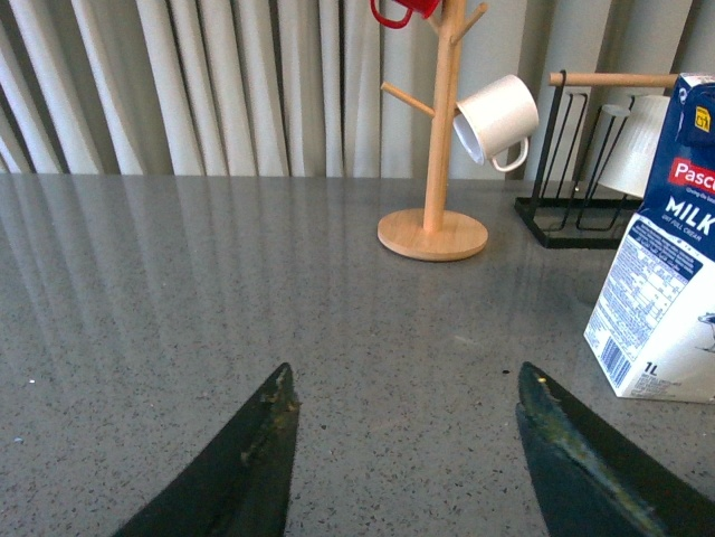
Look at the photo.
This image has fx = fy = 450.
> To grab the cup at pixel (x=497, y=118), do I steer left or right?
right
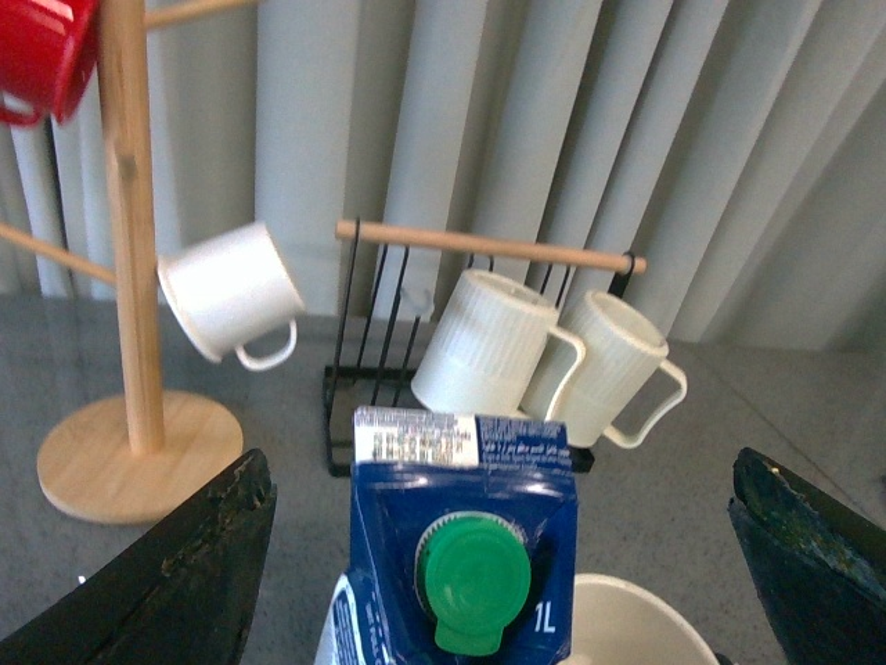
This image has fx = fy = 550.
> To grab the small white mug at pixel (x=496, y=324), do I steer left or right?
right
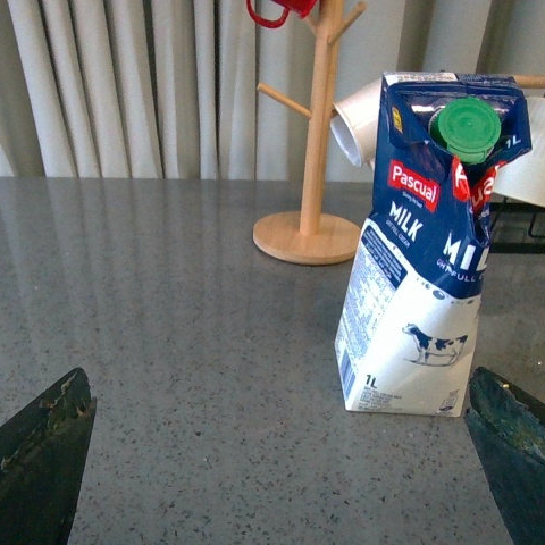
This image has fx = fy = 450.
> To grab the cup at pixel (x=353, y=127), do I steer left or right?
right
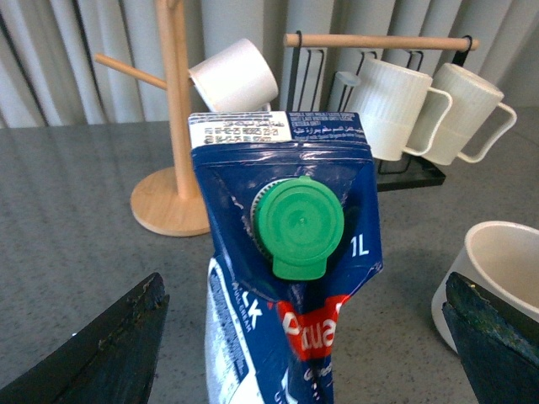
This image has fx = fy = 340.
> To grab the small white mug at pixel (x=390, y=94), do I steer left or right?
right
